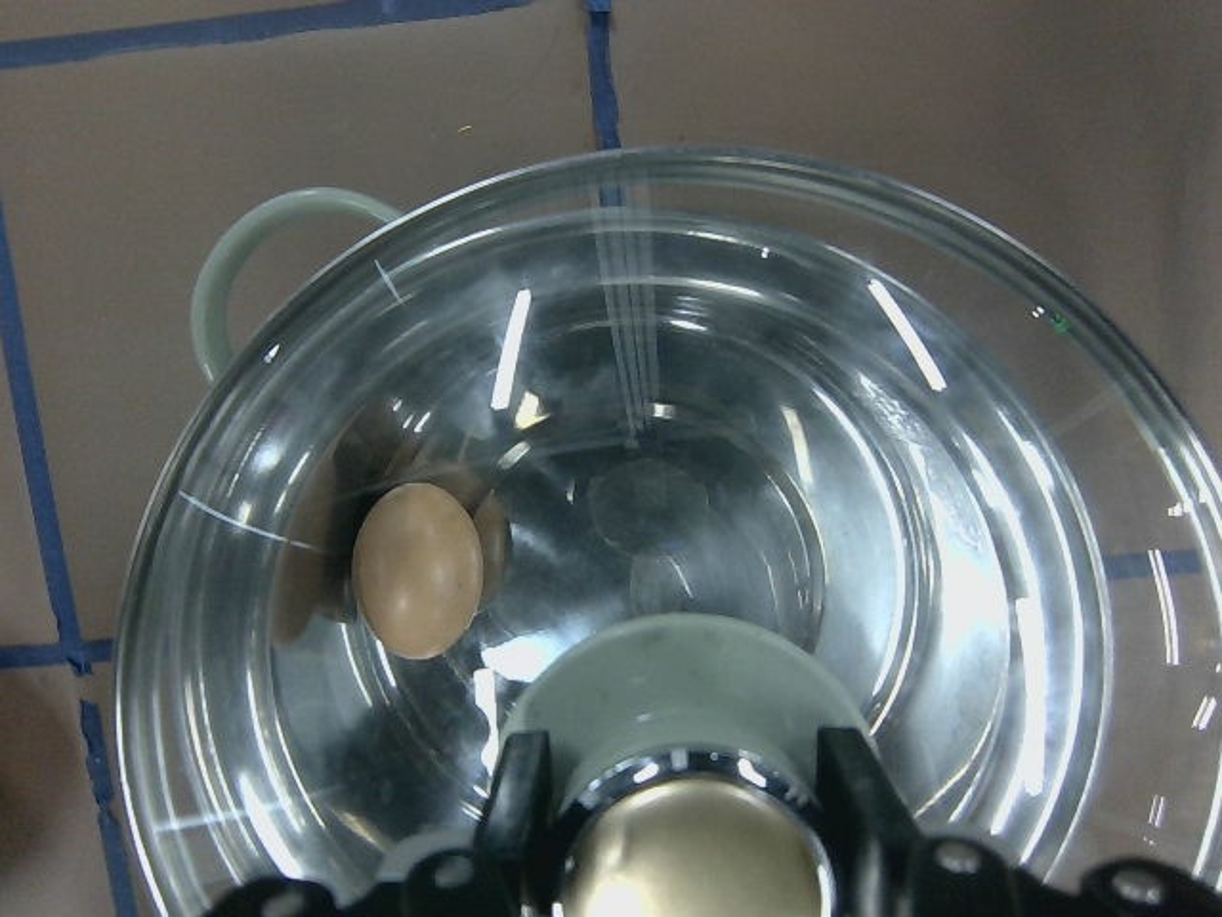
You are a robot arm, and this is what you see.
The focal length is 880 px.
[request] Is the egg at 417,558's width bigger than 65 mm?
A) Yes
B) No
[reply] B
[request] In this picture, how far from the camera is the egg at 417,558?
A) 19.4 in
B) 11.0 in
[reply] B
